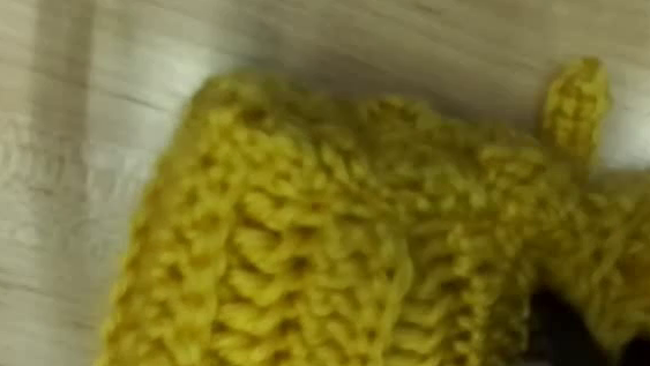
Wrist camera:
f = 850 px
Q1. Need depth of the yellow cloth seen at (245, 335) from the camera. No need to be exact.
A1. 16 cm

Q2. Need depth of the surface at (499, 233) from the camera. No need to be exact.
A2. 16 cm

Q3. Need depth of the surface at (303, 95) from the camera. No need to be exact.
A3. 18 cm

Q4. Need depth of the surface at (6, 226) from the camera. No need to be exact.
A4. 19 cm

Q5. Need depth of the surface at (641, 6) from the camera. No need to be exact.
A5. 19 cm

